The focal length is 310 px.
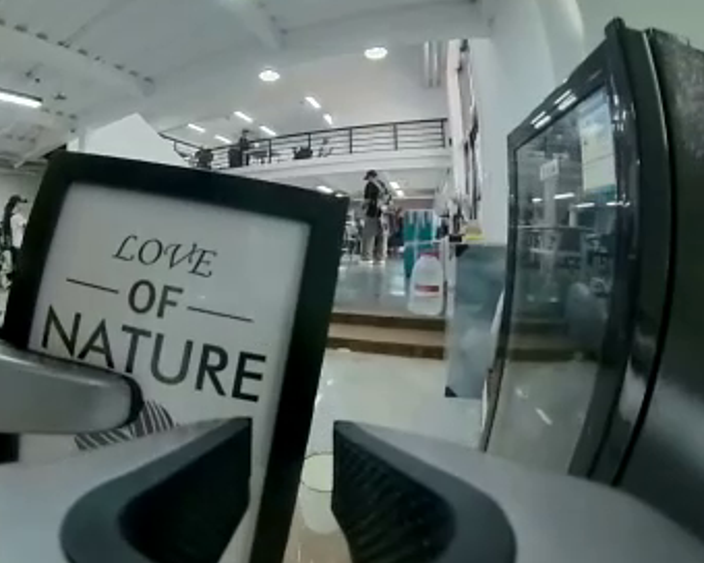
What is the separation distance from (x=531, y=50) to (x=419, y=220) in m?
2.58

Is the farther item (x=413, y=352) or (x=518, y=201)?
(x=413, y=352)

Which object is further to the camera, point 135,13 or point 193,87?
point 193,87

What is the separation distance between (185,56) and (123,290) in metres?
3.97

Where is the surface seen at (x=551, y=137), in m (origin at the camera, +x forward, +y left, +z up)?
(0.409, -0.300, 0.204)

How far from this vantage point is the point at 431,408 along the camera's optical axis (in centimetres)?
151.8

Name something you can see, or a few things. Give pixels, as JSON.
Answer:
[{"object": "dark glass-door cabinet", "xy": [661, 268]}]

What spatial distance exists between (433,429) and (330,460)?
1.11 metres

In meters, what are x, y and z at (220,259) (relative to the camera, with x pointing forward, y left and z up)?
(0.124, 0.055, 0.009)

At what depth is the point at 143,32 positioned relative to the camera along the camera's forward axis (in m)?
2.09

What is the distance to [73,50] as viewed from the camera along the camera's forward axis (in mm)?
1968

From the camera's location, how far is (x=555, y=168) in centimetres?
40.9

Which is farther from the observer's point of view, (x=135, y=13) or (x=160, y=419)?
(x=135, y=13)

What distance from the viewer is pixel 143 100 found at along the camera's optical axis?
3175 mm

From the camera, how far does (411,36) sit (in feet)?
7.86

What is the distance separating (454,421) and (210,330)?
60.17 inches

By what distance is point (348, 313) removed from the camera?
8.459ft

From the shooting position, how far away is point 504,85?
224.1 cm
